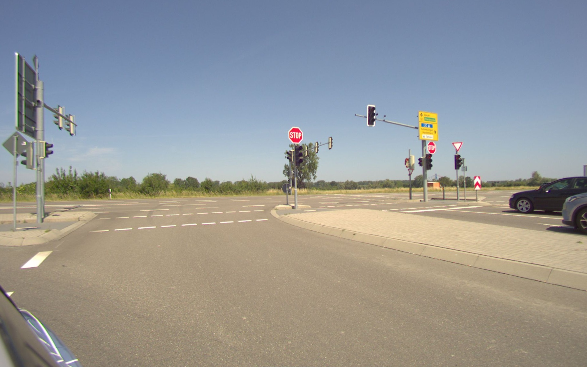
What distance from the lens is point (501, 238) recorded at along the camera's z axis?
237 inches

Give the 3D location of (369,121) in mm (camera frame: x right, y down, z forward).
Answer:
(4923, -3892, 19744)

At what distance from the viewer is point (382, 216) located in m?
10.5

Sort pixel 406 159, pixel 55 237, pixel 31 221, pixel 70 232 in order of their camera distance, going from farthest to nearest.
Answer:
pixel 406 159
pixel 31 221
pixel 70 232
pixel 55 237

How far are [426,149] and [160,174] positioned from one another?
1202 inches

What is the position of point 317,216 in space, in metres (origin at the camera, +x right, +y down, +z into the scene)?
(0.87, 1.18, 11.11)

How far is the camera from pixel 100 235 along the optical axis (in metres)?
8.95

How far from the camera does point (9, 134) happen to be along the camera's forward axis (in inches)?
359

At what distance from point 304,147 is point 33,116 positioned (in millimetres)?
28387

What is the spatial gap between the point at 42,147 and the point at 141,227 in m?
7.13

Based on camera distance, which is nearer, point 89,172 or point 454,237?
point 454,237

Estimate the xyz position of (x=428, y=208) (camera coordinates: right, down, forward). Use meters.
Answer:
(6.80, 1.22, 15.46)

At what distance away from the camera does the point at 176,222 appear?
39.2 feet

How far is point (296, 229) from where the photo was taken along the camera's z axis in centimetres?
950

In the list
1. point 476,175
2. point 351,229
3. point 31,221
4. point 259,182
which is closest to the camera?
point 351,229

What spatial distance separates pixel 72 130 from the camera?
19.6m

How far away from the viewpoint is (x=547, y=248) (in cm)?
515

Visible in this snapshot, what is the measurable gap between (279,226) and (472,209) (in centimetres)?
982

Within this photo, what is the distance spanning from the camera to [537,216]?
10.5m

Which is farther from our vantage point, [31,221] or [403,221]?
[31,221]

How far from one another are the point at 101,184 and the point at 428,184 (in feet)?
192

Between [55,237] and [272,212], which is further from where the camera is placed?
[272,212]

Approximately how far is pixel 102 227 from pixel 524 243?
1214cm
